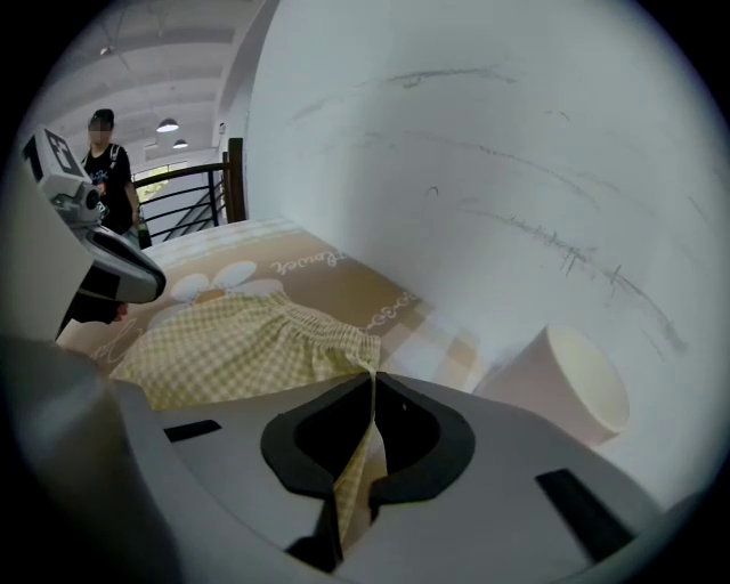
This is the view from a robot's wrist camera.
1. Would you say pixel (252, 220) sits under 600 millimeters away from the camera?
yes
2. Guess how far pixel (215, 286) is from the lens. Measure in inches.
7.3 inches
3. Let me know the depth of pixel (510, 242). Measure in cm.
13.8 centimeters
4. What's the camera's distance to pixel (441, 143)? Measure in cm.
14.6 centimeters
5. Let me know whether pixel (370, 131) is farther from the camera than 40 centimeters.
no
